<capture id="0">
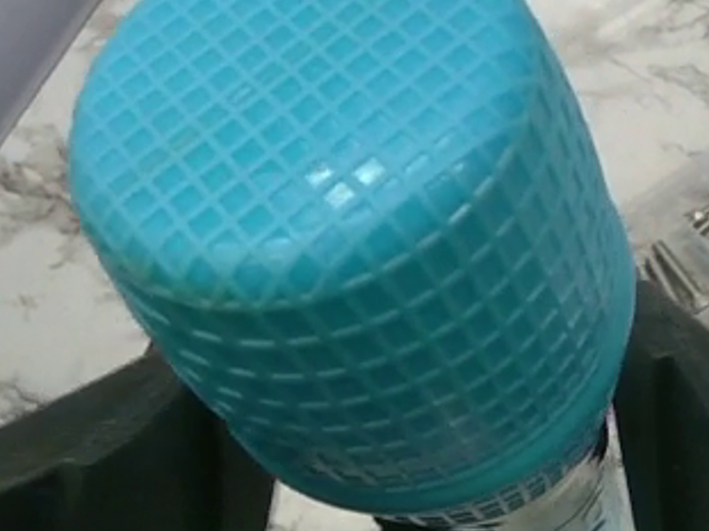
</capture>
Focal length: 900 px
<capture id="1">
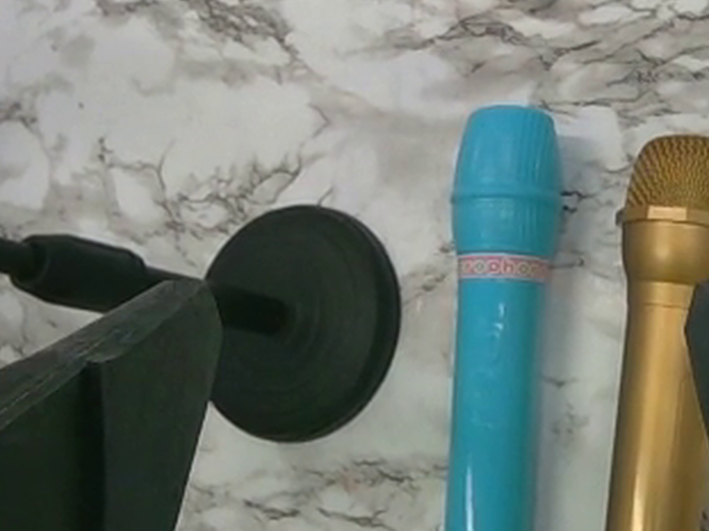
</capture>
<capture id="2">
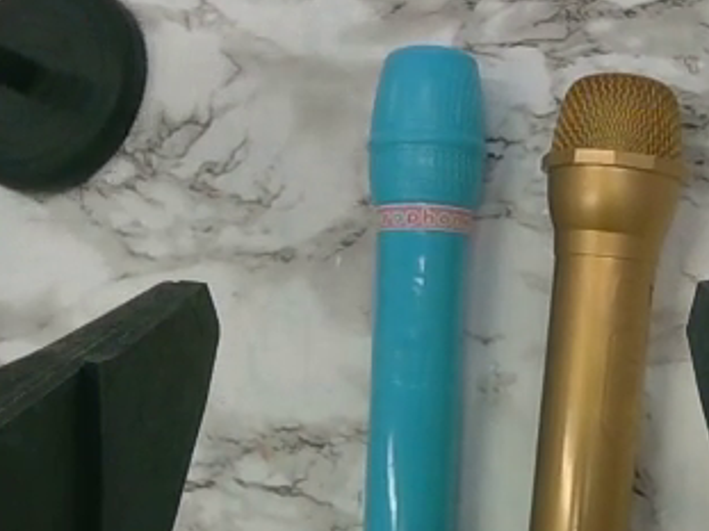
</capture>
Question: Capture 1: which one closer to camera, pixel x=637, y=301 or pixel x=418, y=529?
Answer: pixel x=637, y=301

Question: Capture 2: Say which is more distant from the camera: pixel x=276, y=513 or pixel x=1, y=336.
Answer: pixel x=1, y=336

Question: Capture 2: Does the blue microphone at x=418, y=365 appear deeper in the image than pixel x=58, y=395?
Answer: Yes.

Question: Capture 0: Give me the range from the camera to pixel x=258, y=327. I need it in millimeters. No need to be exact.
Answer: 80

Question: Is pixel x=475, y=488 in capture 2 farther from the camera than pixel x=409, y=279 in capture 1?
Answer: No.

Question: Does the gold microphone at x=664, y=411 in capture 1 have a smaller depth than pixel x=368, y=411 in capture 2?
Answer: Yes.

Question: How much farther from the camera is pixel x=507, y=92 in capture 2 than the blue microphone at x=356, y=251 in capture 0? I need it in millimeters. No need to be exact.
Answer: 275

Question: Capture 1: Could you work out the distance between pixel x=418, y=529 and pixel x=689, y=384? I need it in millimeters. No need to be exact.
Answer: 137

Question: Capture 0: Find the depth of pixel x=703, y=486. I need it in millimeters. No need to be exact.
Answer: 86

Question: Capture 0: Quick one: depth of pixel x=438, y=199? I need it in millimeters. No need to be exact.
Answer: 77

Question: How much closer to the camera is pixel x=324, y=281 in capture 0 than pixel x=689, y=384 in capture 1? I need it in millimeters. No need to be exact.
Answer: 224

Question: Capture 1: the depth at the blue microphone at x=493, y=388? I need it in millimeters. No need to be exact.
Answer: 338

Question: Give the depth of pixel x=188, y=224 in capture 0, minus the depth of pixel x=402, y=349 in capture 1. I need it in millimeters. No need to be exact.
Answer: -321

